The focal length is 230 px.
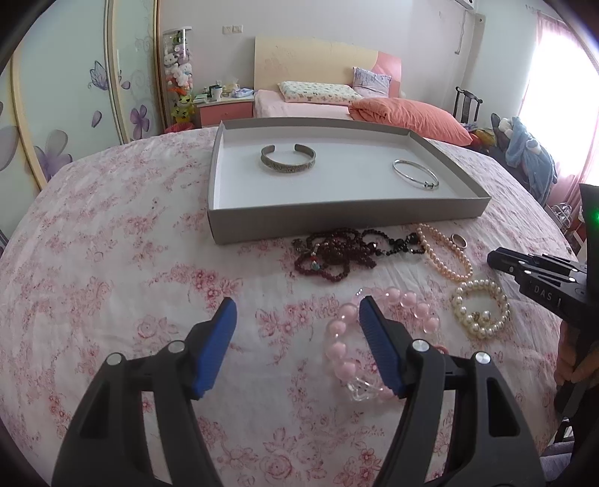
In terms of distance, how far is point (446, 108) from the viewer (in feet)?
7.26

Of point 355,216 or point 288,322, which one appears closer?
point 288,322

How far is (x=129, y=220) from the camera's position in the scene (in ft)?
0.61

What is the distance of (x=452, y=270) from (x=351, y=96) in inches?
73.46

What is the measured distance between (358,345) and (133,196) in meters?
0.27

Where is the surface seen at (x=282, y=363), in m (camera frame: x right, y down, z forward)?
(-0.009, 0.069, 0.122)

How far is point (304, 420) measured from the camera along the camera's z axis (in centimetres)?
9.9

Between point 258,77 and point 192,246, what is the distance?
2103mm

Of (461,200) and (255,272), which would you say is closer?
(255,272)

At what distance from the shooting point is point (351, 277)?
16.8 centimetres

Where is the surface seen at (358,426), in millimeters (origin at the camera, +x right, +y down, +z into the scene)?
(34, 103, 97)

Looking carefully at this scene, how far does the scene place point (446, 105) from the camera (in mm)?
2172

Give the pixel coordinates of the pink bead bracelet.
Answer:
[339, 348]

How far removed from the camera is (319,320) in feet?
0.47

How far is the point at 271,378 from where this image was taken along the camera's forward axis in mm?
115

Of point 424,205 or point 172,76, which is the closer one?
point 424,205

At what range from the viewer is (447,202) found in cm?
19.8

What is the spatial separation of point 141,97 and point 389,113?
68.05 inches
